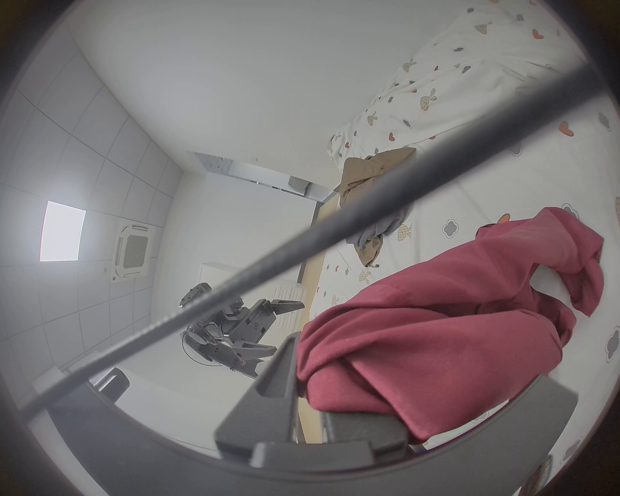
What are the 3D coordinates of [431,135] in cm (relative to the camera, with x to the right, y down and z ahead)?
(42.5, -39.1, 43.0)

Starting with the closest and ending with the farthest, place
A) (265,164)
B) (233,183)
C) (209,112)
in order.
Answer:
(209,112) → (265,164) → (233,183)

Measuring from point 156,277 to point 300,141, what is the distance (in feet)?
10.937

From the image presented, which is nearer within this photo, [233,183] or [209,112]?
[209,112]

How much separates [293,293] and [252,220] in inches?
59.85

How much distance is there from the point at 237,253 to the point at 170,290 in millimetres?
1464

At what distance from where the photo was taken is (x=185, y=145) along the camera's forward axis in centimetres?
172.9

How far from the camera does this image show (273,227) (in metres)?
3.077

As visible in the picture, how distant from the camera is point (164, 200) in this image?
238.5 cm

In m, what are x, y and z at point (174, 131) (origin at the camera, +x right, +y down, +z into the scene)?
(-1.629, -1.404, 1.404)

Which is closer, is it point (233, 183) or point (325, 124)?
point (325, 124)

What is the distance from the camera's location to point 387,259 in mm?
563

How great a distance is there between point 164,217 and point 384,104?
3625 mm

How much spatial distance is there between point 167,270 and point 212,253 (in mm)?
969

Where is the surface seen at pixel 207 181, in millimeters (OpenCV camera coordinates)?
(-1995, -1297, 2824)

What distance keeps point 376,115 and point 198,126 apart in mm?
1767

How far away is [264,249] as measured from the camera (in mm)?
2985

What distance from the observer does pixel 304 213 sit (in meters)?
3.274

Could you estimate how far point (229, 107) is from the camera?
3.542 feet

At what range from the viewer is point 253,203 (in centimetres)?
301.9

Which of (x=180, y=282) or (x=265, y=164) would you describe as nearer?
(x=265, y=164)

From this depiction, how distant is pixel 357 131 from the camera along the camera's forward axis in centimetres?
86.1

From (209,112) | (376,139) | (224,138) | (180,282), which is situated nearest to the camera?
(376,139)
